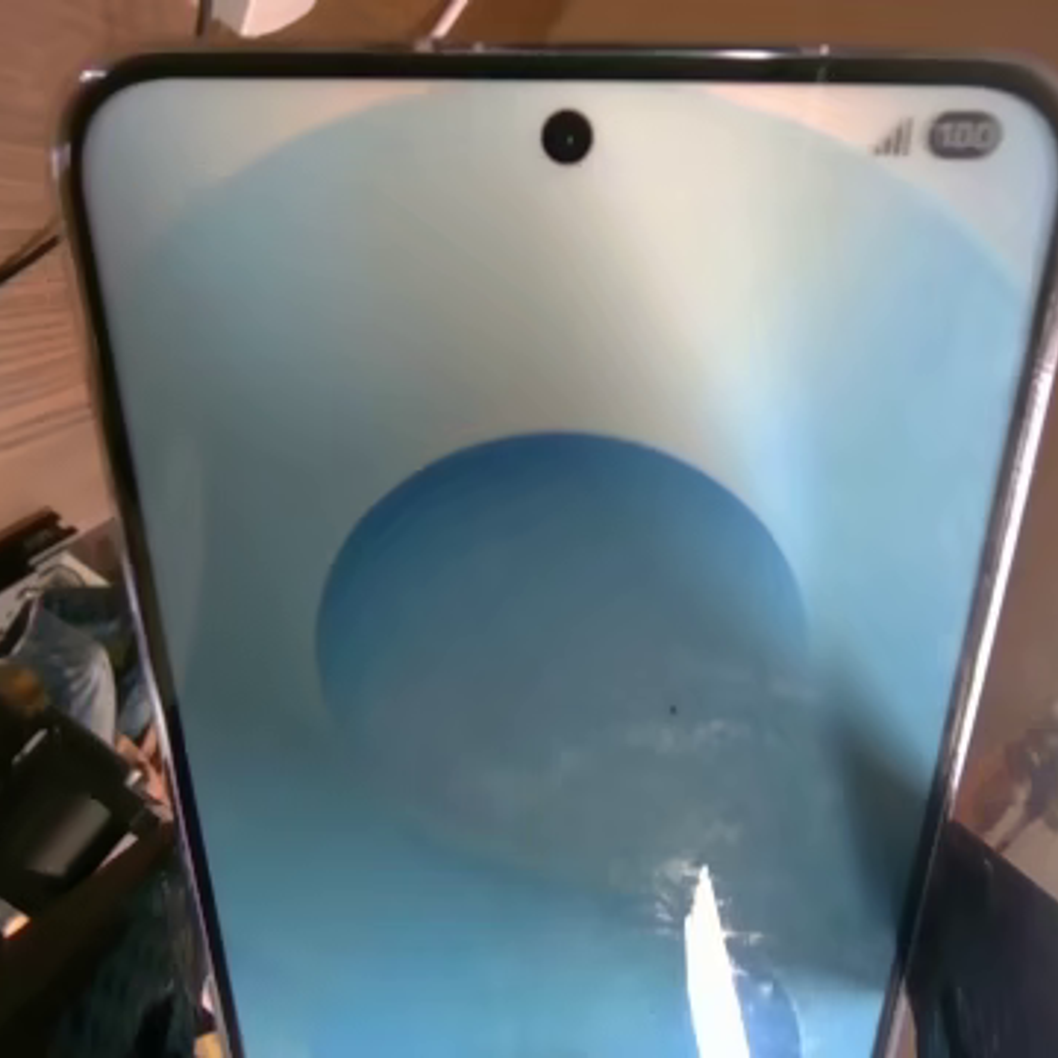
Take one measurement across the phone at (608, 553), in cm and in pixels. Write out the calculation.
Actual size ≈ 6.9 cm
Edge pixels: (127, 553), (1006, 553)
Apparent size = 1006 - 127 = 879 px
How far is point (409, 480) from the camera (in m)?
0.072
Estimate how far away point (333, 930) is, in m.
0.087
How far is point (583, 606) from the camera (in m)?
0.076
